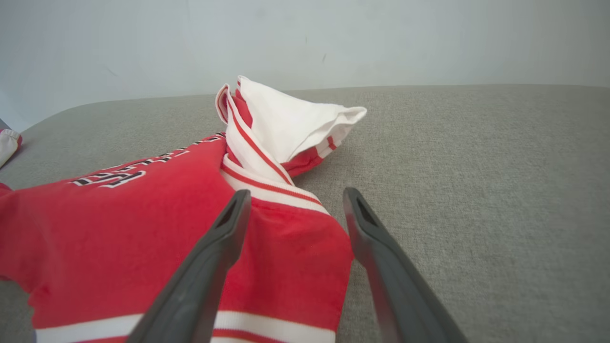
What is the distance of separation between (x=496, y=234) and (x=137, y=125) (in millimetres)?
390

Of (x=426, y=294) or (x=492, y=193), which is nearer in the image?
(x=426, y=294)

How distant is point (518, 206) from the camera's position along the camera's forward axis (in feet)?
0.494

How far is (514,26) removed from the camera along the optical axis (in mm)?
356

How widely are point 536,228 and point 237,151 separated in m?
0.199

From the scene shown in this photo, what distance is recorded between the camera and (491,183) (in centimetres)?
16.6

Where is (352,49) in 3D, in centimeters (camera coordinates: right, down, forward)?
(9.1, -22.8, 43.5)

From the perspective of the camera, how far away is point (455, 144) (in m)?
0.200

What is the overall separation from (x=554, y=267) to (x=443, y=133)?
0.127 m

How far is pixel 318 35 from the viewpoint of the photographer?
43.1 centimetres

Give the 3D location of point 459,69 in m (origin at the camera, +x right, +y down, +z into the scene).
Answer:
(0.281, -0.186, 0.416)

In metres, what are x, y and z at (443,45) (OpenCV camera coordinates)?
(0.241, -0.220, 0.397)

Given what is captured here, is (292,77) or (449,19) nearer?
(449,19)

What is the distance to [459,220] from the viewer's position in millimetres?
149

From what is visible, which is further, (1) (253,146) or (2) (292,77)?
(2) (292,77)

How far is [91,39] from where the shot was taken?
532 millimetres

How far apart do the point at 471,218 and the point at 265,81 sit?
0.472 metres

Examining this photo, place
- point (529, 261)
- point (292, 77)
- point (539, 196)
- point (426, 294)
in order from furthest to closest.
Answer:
point (292, 77) > point (539, 196) > point (529, 261) > point (426, 294)

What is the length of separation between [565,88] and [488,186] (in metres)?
0.246

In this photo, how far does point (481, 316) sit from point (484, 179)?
0.319ft

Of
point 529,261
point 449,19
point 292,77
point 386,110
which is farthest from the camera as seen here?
point 292,77

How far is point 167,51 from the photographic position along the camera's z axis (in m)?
0.515

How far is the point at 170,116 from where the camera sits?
31.6cm
